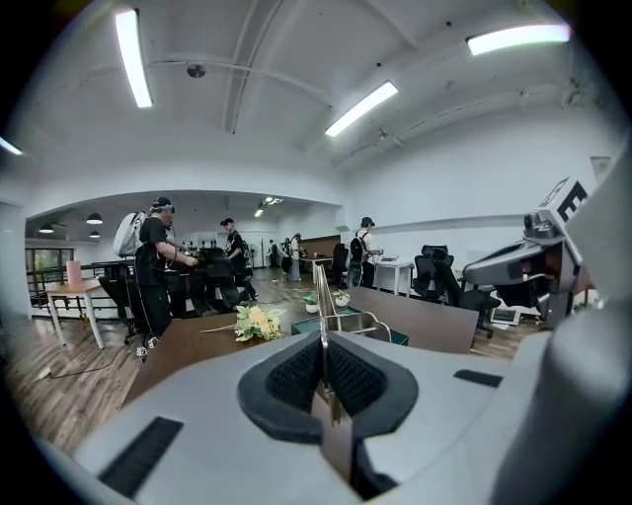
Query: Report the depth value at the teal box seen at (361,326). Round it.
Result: 0.1m
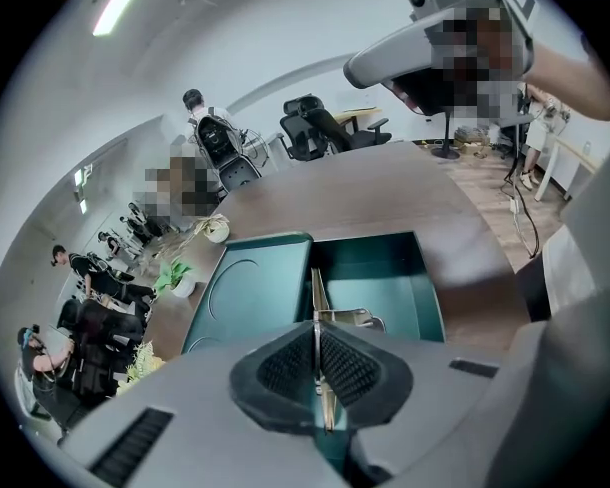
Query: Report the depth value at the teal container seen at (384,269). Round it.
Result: 0.2m
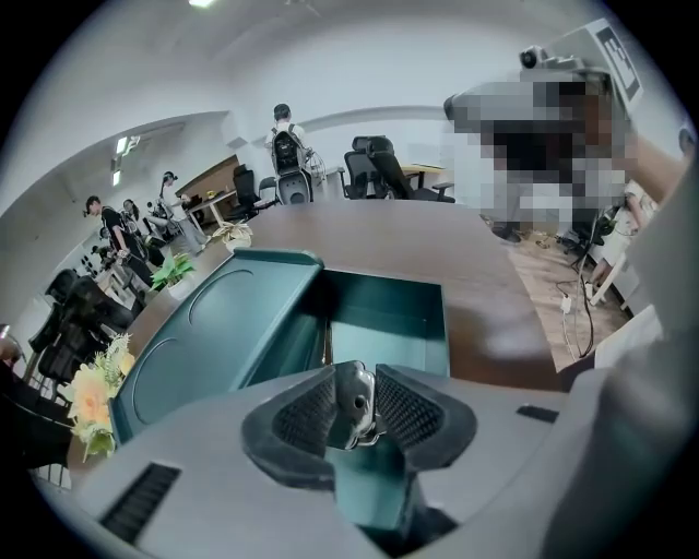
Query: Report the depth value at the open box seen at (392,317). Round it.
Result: 0.2m
